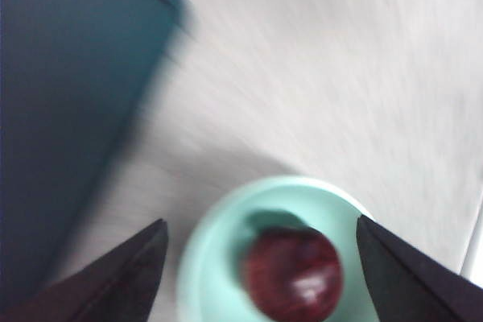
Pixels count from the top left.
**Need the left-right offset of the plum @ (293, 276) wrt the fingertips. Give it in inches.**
right 0.6 inches

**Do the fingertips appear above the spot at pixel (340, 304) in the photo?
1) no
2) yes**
2)

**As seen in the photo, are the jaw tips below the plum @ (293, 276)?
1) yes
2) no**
2)

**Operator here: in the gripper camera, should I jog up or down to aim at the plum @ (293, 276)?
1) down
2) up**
1)

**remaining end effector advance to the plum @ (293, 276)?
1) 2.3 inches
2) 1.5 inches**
1)

